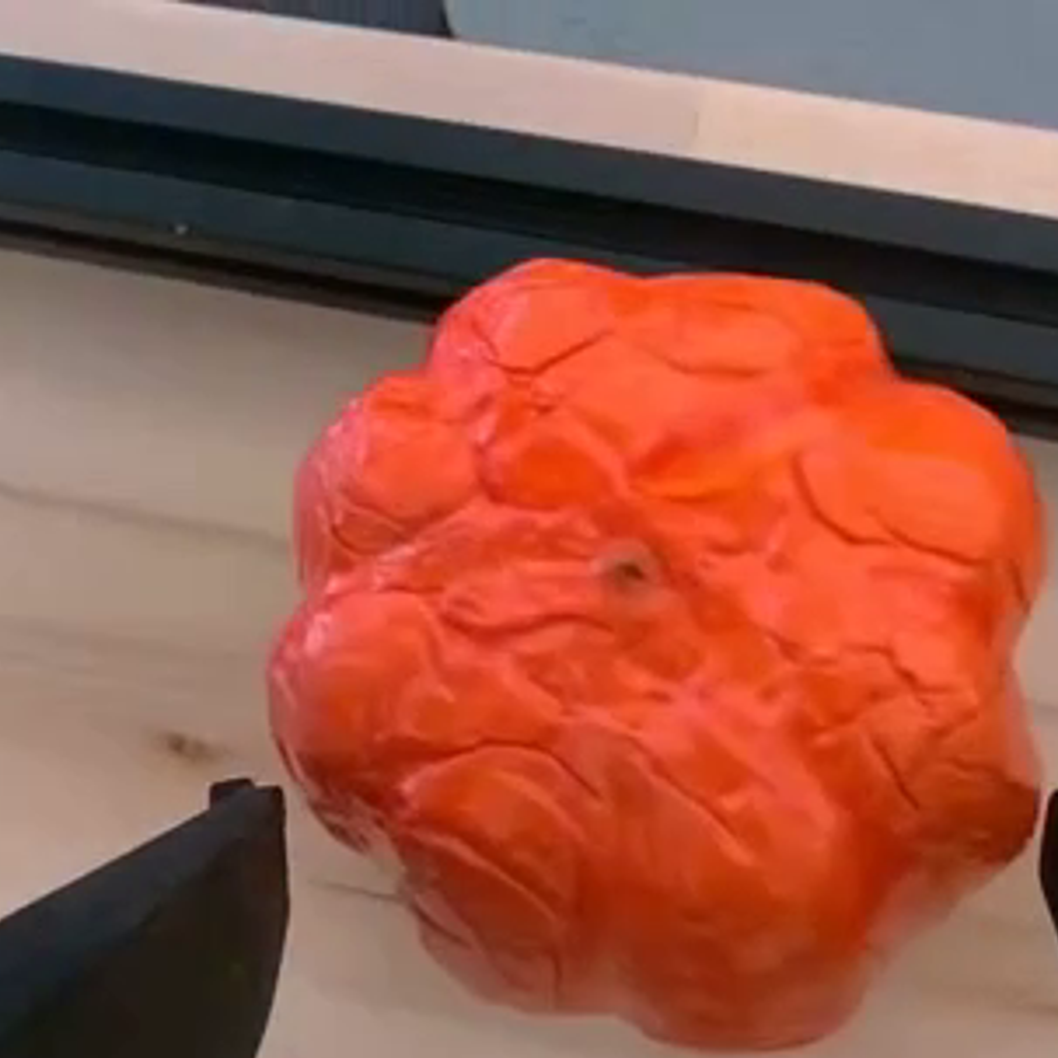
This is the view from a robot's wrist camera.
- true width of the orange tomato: 7 cm.
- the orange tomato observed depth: 9 cm.
